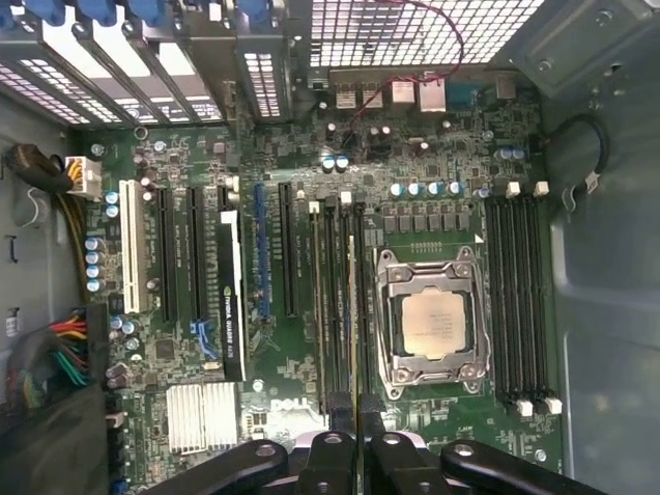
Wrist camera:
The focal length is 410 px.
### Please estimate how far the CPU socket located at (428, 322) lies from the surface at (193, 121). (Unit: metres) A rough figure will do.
~0.21 metres.

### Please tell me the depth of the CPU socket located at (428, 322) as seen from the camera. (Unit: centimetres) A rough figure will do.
~28 centimetres.

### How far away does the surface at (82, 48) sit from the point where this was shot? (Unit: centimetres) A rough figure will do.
~18 centimetres.

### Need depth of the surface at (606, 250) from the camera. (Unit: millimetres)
~246 millimetres.

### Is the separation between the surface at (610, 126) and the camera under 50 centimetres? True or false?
True.

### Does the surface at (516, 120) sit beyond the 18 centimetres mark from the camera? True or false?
True.

